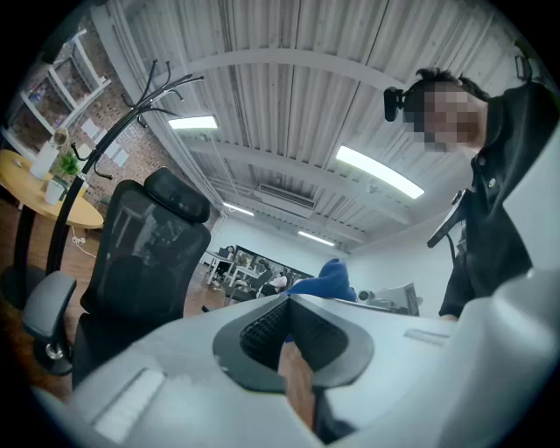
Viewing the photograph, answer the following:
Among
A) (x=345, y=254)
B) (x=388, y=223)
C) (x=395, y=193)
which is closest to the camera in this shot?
(x=395, y=193)

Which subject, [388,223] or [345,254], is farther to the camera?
[345,254]

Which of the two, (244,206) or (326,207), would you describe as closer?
(326,207)

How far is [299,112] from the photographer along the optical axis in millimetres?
1397

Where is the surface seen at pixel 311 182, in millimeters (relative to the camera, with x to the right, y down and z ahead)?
(477, -737, 2189)

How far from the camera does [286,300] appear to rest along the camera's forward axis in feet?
0.320

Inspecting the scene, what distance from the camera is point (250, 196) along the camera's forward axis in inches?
137.54

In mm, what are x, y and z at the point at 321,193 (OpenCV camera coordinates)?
(800, -658, 2668)

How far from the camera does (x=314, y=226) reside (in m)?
3.735

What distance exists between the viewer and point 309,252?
13.452ft

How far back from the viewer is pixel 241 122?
179.7 cm

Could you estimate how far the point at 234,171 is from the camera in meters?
3.053

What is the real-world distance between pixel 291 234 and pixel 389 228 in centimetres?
271.8

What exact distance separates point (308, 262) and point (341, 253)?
111.5 centimetres

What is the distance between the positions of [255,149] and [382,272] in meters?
3.621

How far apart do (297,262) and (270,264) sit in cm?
84.6

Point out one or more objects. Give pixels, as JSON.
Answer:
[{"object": "chair", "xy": [144, 249]}, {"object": "cloth", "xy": [332, 279]}]

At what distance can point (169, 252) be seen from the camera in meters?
0.485
